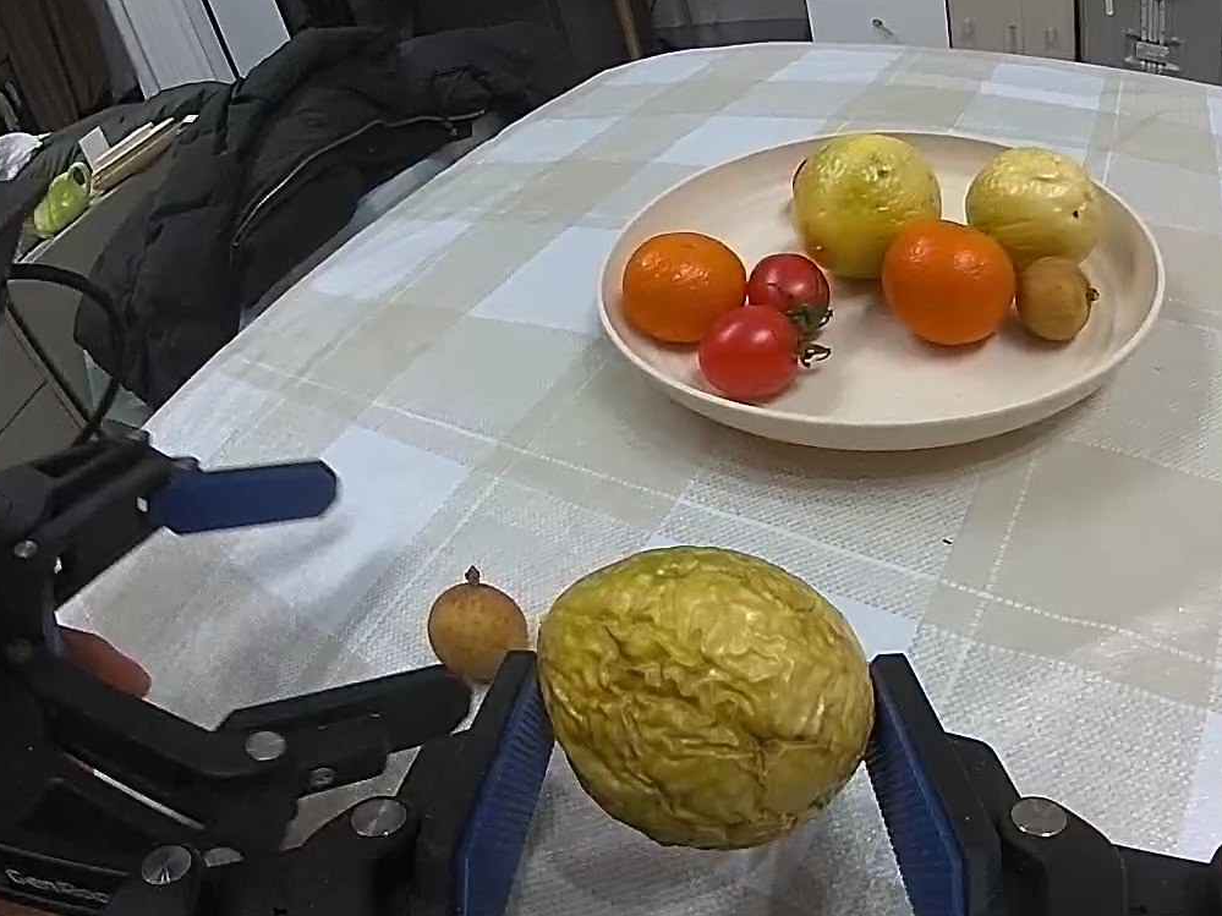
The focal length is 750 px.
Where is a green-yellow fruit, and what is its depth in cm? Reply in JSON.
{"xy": [707, 696], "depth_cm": 9.6}
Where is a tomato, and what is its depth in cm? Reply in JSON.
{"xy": [748, 355], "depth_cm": 23.9}
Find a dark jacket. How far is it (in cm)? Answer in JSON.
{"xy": [273, 173], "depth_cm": 67.2}
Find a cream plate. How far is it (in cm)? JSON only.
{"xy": [885, 393], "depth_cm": 24.5}
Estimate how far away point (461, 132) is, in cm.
87.5
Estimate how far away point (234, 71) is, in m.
2.673
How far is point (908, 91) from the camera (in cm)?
45.0
